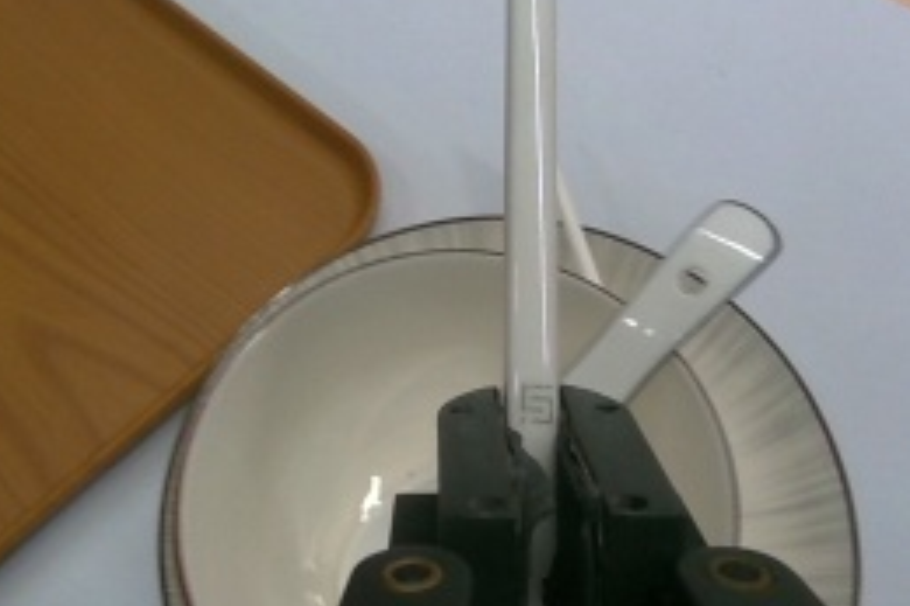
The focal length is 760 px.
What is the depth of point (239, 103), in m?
0.288
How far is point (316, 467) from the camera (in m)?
0.206
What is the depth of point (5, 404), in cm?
23.5
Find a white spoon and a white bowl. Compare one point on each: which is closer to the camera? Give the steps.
White spoon: pixel (719, 253), depth ≈ 16.4 cm
White bowl: pixel (376, 341), depth ≈ 19.7 cm
Comparison: 16.4 < 19.7
Closer: white spoon
